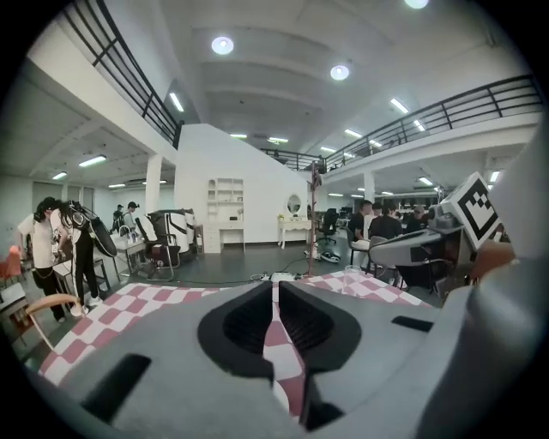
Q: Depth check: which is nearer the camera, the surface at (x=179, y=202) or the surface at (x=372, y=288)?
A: the surface at (x=372, y=288)
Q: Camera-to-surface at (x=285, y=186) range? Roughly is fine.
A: 389 centimetres
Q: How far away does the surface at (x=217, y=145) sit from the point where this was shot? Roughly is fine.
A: 326 centimetres
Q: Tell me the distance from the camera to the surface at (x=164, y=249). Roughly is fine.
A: 157 centimetres
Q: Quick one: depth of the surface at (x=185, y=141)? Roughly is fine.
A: 302 centimetres
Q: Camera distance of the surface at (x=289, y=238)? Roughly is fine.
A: 401 centimetres
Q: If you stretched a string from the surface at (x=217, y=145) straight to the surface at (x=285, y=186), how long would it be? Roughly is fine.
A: 235 centimetres
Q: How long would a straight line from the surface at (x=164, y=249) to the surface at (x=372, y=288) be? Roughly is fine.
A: 236 centimetres
